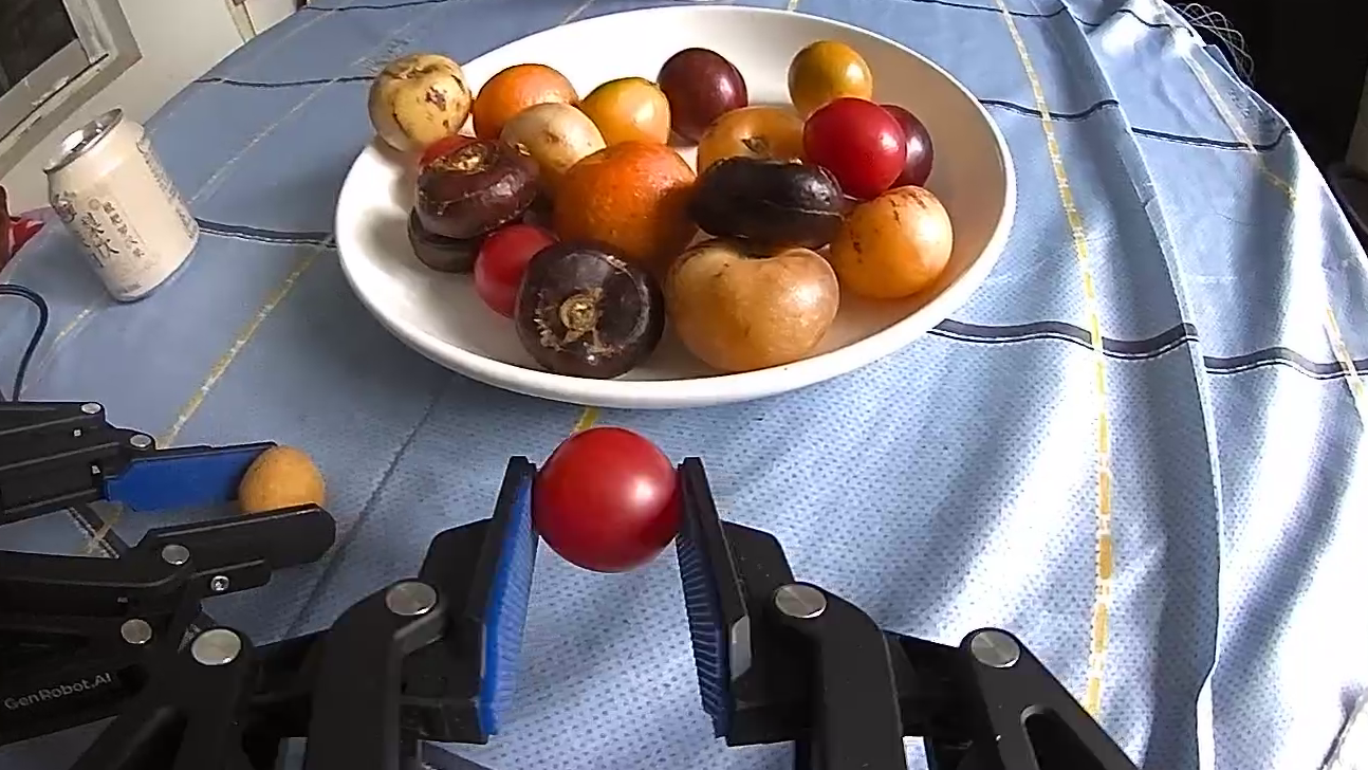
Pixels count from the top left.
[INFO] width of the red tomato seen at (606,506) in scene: 1 in
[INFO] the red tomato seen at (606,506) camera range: 4 in
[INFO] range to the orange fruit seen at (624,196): 8 in
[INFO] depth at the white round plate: 12 in
